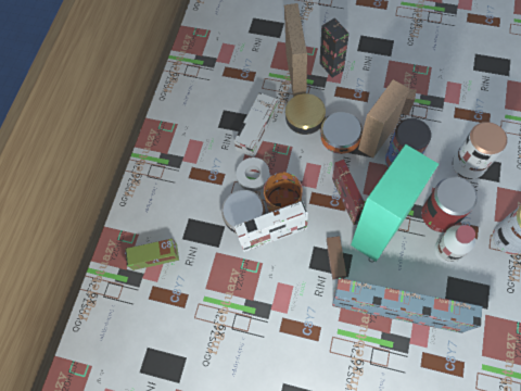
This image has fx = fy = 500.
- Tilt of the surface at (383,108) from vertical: 90 deg
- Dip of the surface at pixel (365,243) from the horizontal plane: 90 deg
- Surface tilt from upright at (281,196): 89 deg
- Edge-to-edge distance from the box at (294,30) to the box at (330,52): 43 mm
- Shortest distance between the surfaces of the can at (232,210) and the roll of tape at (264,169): 10 mm
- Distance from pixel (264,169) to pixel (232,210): 110 mm
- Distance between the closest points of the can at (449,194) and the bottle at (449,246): 9 mm
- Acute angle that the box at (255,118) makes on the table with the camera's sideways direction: 65 deg
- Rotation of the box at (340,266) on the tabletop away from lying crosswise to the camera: 84 deg
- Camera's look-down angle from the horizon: 68 deg
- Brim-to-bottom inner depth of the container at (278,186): 71 mm
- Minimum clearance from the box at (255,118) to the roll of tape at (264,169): 9 mm
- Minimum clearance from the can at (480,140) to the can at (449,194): 57 mm
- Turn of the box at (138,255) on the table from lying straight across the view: 12 deg
